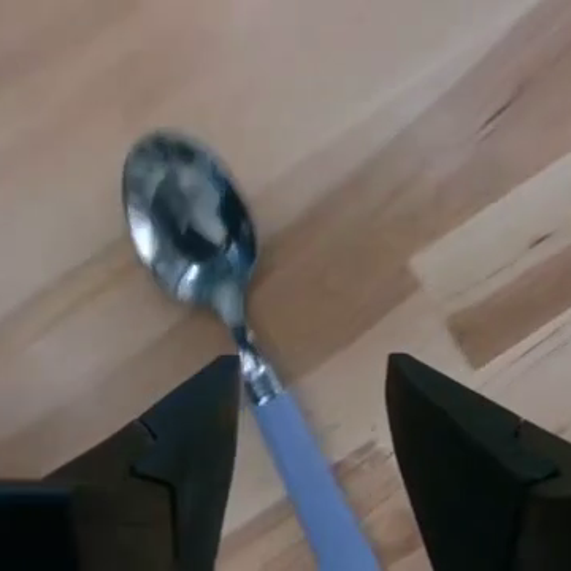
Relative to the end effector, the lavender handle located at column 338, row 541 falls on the right.
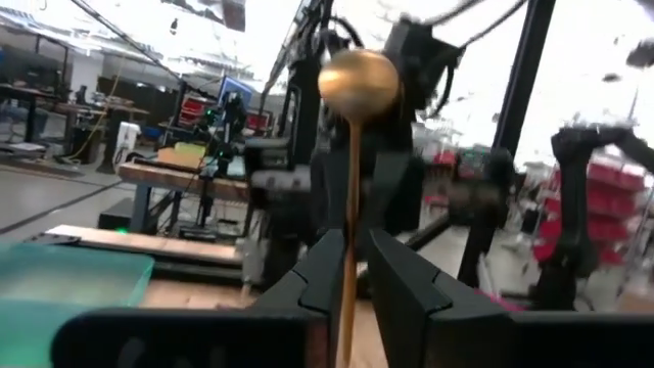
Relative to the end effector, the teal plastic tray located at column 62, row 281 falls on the left.
